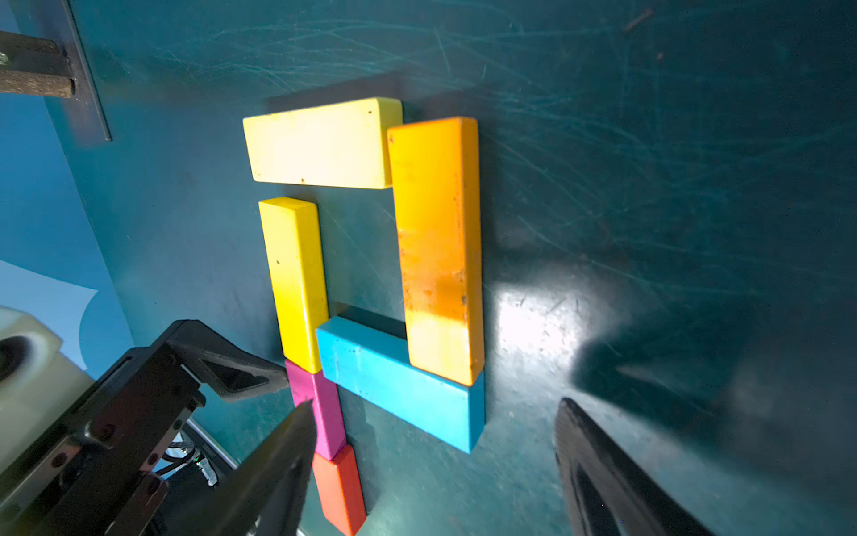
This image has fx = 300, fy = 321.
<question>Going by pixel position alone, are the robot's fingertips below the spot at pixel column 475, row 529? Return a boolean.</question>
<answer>False</answer>
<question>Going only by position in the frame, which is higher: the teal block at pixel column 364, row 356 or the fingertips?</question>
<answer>The teal block at pixel column 364, row 356</answer>
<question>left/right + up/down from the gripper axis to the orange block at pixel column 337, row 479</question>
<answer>Left 0.059m, down 0.117m</answer>
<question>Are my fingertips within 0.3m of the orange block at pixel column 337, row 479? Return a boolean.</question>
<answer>True</answer>
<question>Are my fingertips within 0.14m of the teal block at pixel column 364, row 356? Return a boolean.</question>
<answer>True</answer>
